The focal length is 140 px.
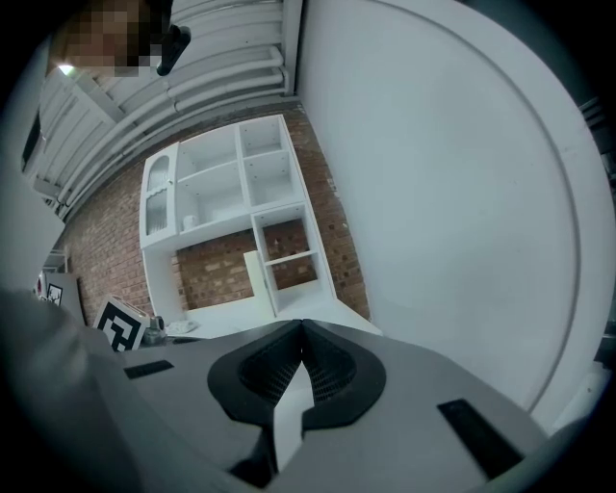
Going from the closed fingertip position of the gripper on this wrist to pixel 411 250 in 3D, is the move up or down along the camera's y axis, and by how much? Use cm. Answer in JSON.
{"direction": "up", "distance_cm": 3.3}

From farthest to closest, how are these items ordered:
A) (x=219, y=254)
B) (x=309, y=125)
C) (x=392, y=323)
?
1. (x=309, y=125)
2. (x=219, y=254)
3. (x=392, y=323)

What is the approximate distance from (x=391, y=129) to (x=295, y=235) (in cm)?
75.4

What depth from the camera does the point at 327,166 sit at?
1.033 metres

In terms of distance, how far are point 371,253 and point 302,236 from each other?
1.442 feet

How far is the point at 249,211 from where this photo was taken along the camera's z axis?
2.117ft

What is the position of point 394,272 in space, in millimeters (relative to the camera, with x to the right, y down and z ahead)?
(413, 126, 637)

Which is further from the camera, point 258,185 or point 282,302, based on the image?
point 258,185

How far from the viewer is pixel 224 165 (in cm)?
65.0

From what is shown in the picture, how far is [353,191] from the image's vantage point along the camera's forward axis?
0.806 m

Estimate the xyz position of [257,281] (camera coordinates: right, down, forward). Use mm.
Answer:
(-223, 157, 605)

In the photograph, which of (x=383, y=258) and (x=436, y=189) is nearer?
(x=436, y=189)

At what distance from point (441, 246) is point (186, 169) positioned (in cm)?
135.3

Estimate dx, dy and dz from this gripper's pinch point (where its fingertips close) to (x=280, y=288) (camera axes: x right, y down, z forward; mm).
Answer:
(-171, 219, 792)

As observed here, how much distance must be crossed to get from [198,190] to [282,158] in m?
0.554

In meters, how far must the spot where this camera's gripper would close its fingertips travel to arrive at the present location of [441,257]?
0.517

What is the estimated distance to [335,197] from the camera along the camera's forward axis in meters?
1.009

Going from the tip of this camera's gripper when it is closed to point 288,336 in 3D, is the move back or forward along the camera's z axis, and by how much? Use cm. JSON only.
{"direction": "back", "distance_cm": 2.2}

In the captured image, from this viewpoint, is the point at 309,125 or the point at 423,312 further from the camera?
the point at 309,125

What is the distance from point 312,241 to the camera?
743mm

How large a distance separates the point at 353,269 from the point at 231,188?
3.231 ft

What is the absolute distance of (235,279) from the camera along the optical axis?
2.849ft

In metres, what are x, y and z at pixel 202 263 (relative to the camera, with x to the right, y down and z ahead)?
(-0.712, 0.118, 0.849)

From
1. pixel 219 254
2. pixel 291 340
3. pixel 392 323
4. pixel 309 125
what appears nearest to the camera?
pixel 291 340

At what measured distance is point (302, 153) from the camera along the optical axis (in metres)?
1.024

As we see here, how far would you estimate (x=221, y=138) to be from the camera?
2.389 ft

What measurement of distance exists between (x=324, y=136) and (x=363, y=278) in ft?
3.501
